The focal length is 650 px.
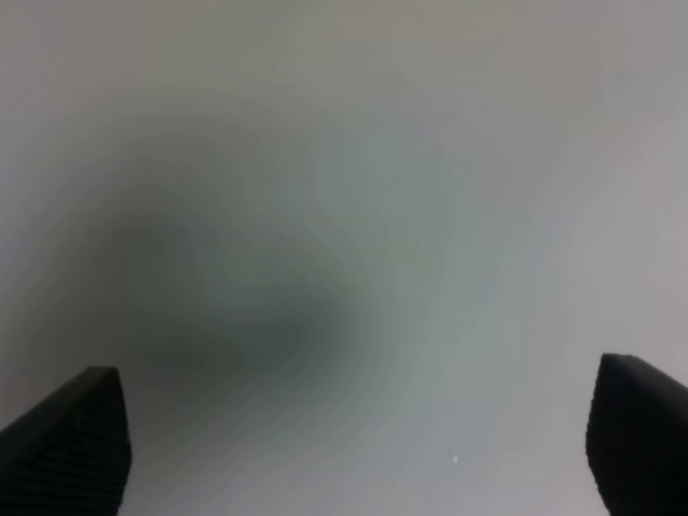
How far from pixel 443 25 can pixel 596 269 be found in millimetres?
133

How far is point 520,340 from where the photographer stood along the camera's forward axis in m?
0.263

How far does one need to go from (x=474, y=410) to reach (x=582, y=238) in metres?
0.085

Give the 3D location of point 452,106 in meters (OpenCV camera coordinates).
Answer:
(0.047, -0.068, 0.295)

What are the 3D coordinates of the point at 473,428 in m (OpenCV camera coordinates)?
(0.049, 0.065, 0.253)

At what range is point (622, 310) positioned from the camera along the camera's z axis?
26.6cm

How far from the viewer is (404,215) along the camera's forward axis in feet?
0.918

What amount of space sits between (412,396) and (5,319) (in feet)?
0.541

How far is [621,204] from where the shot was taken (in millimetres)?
279

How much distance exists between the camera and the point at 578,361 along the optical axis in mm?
260

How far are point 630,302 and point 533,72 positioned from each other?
0.367 ft

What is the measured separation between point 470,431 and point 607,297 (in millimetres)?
78

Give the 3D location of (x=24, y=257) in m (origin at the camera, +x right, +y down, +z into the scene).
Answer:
(-0.132, 0.000, 0.272)

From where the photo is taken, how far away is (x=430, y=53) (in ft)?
0.999

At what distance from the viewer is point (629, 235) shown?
0.900 ft

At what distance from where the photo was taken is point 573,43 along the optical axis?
0.305 m

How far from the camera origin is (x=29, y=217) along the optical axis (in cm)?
27.6
